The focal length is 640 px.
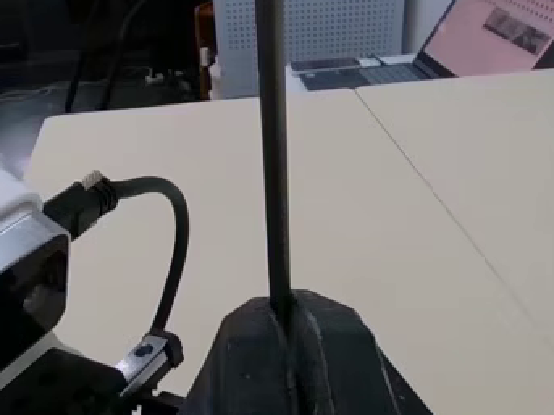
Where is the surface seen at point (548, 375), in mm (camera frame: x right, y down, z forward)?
(163, 102, 391)

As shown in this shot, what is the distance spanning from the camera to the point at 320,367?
0.073m

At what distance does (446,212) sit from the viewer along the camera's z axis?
56.4 centimetres

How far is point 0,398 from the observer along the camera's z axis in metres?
0.174

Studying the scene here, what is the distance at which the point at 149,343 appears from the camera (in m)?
0.205

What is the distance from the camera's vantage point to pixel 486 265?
0.491m

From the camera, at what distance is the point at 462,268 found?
0.488m

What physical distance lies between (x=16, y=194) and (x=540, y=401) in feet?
1.069

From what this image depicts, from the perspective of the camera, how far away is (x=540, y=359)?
402mm

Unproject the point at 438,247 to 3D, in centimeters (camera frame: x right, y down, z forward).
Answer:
(12.7, 3.3, 51.5)

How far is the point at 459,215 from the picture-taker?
558 millimetres

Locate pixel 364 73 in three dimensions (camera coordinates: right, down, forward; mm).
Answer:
(167, -259, 1287)

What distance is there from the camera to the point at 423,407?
6.9 centimetres
